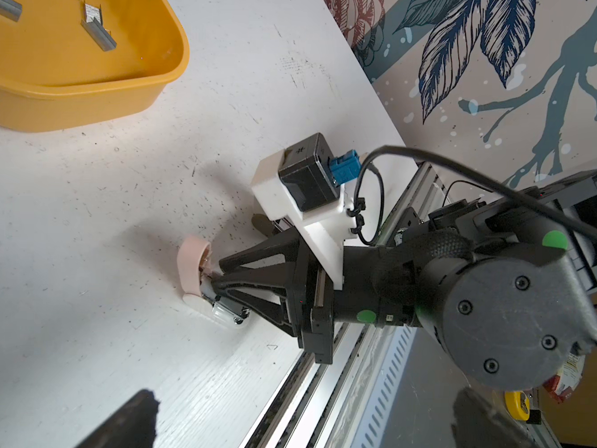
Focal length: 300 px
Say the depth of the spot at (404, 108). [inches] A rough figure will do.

About 28 in from the camera.

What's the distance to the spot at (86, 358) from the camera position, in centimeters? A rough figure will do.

Approximately 21 cm.

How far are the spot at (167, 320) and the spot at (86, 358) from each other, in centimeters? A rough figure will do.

Somewhere around 6 cm.

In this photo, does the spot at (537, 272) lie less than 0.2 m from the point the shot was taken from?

Yes

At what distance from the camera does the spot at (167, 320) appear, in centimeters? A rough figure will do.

Roughly 25 cm.

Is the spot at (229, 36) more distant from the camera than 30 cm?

Yes

